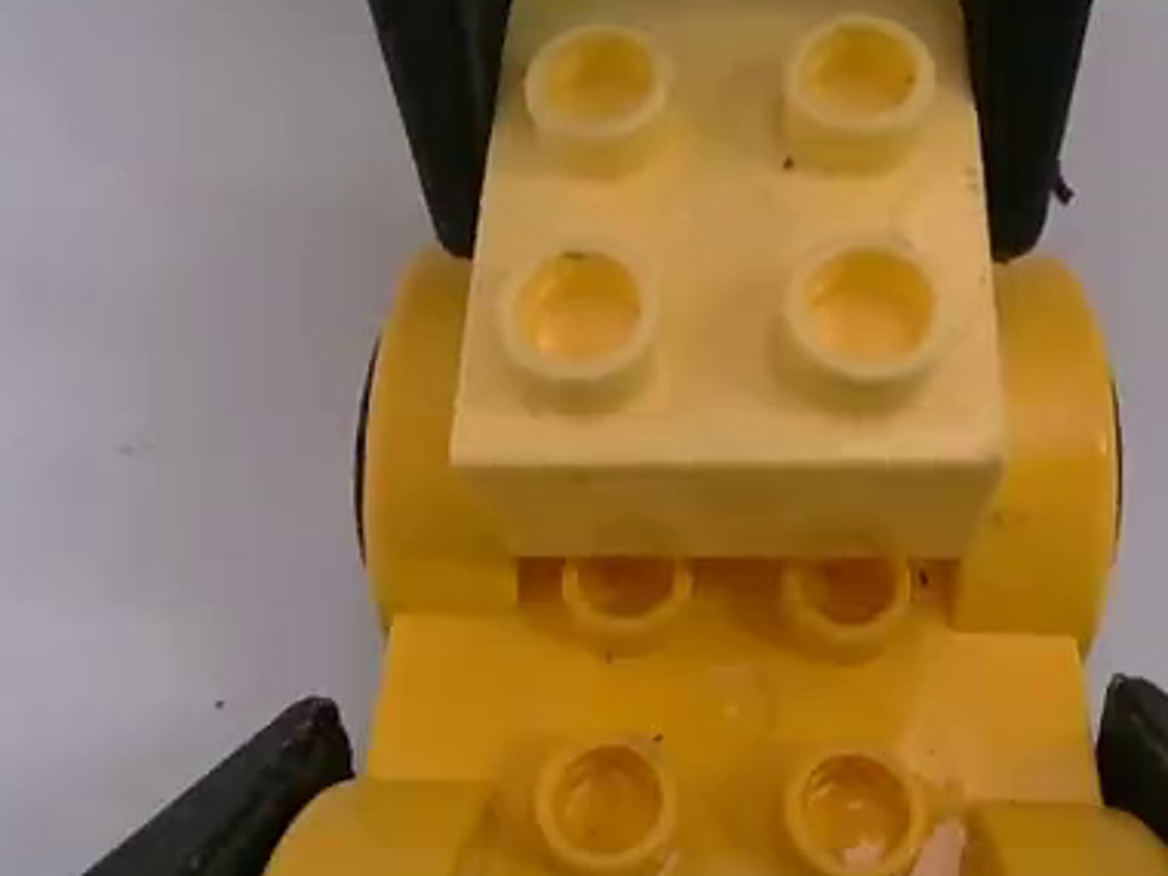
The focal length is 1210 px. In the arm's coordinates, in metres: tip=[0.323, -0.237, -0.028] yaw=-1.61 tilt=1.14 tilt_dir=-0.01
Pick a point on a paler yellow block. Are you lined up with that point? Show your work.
Paler yellow block: pixel (726, 311)
Going straight down, the gripper lands at: (721, 754)
Offset right in the picture ≈ 0.002 m
Offset up in the picture ≈ 0.014 m
Picture right, in the arm's axes = (cos(yaw), sin(yaw)) = (cos(-1.61), sin(-1.61)) = (-0.039, -0.999)
Picture up, in the arm's axes = (-sin(yaw), cos(yaw)) = (0.999, -0.039)
Move = offset right * picture right + offset up * picture up = 0.002 * (-0.039, -0.999) + 0.014 * (0.999, -0.039) = (0.014, -0.003) m
Goal = tip + move = (0.323, -0.237) + (0.014, -0.003) = (0.337, -0.240) m
Length of the move = sqrt(0.014^2 + (-0.003)^2) = 0.014 m
Lined up (within 0.02 m)? 0.014 < 0.02, so yes
